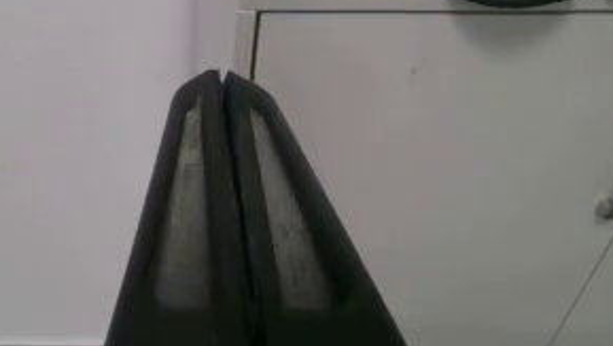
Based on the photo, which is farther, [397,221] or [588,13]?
[397,221]

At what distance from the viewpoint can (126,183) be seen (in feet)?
2.153

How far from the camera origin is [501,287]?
1.492 feet

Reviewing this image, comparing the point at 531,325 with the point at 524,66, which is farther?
the point at 531,325

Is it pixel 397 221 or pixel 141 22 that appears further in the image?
pixel 141 22

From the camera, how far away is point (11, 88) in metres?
0.563

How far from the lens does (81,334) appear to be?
80.5cm

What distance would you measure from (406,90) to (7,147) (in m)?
0.421

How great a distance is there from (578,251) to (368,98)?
0.188 metres

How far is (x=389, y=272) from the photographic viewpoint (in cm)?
42.2

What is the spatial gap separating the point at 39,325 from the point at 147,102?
35.0 centimetres

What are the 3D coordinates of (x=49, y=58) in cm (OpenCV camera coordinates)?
(-21.6, -9.7, 55.2)

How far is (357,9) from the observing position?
0.293m

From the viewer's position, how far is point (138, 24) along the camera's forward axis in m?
0.549

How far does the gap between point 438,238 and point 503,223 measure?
0.118 feet

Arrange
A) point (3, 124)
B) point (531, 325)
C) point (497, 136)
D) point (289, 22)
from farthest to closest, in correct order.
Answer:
point (3, 124) > point (531, 325) > point (497, 136) > point (289, 22)

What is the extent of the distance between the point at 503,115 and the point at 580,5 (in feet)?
0.199

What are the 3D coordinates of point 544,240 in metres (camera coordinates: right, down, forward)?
(0.130, 0.037, 0.428)

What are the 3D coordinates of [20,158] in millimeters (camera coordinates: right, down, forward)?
(-268, -13, 614)

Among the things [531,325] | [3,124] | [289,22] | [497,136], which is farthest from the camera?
[3,124]

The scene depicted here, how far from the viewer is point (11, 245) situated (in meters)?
0.686

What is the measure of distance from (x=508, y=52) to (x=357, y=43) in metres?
0.070

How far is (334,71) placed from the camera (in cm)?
31.1
